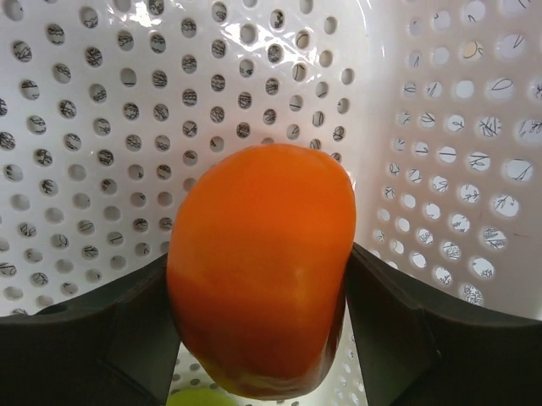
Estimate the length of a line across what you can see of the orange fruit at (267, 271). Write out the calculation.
Real size ≈ 5.9 cm
Edges: (168, 258), (343, 281)
Size in the image = √((343 − 168)² + (281 − 258)²) = 177 px
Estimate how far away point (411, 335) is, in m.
0.076
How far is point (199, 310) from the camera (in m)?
0.099
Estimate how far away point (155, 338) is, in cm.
9.8
